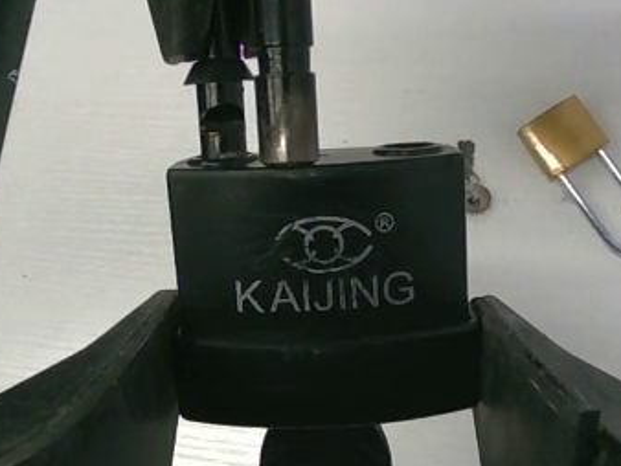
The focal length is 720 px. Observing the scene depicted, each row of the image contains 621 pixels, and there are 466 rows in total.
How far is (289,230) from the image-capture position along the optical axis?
12.3 cm

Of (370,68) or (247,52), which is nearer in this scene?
(247,52)

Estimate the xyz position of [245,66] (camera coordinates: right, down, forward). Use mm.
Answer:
(-11, -29, 127)

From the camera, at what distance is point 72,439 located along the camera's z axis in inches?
3.35

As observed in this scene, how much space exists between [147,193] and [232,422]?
8.71 inches

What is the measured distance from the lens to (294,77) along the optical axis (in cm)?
11.7

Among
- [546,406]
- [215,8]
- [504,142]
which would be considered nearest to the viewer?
[546,406]

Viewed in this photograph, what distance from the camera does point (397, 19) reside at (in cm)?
33.9

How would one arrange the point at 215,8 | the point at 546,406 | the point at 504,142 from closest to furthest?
1. the point at 546,406
2. the point at 215,8
3. the point at 504,142

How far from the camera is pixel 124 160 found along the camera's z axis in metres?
0.341

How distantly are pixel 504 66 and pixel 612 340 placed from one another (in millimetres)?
130

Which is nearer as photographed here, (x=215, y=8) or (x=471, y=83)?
(x=215, y=8)

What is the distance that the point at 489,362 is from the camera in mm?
128

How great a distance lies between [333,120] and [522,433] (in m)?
0.240

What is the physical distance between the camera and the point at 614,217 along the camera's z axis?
305mm

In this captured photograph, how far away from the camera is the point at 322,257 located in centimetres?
12.4

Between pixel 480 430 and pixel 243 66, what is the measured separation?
0.271ft

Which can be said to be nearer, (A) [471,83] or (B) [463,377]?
(B) [463,377]

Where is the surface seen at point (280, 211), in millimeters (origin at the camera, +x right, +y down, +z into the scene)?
(-5, -4, 123)

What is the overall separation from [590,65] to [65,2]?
0.259 m

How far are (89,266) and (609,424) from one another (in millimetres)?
284

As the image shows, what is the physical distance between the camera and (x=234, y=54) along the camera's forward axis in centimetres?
12.4

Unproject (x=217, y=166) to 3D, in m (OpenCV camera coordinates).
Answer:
(-0.016, -0.012, 0.126)
